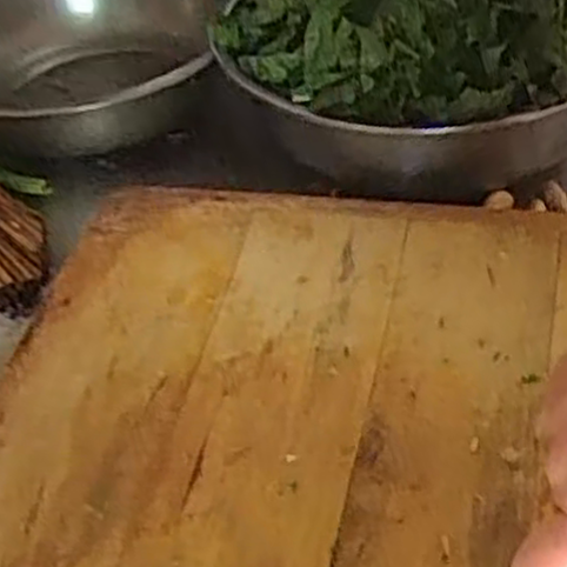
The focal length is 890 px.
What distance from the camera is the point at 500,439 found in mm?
530

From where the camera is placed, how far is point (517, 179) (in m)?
0.78

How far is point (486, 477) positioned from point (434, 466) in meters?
0.03

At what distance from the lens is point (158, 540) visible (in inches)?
20.35

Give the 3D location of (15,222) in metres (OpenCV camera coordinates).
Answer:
(-0.232, -0.050, 0.838)

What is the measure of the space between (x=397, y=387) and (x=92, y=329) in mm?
222

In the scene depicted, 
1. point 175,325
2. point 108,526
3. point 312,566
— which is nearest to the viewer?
point 312,566

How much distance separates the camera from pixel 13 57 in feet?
3.68

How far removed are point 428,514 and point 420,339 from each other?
0.502 feet

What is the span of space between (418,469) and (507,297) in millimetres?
166

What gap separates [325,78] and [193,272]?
0.18 metres

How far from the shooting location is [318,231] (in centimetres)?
71.3

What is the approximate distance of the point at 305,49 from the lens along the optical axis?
0.73 m

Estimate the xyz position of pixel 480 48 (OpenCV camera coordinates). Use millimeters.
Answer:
(148, -174, 682)

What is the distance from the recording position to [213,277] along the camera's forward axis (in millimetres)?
690

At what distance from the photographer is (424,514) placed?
49.4cm

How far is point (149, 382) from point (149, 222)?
0.17 metres

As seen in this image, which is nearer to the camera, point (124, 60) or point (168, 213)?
point (168, 213)

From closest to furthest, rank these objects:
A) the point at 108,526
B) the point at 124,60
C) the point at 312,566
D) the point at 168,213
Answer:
1. the point at 312,566
2. the point at 108,526
3. the point at 168,213
4. the point at 124,60

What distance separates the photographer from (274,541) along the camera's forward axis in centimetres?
49.8

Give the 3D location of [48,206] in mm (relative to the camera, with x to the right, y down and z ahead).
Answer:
(-211, -67, 865)

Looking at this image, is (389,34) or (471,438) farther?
(389,34)
